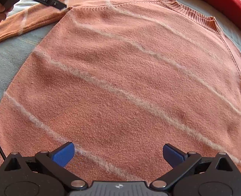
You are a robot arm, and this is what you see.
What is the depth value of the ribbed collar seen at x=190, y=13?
27.6 cm
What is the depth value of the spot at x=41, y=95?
17.3 cm
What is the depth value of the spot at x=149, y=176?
14.5 cm
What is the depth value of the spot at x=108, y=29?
22.3 cm
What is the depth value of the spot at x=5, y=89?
17.6 cm
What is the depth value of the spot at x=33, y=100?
16.8 cm
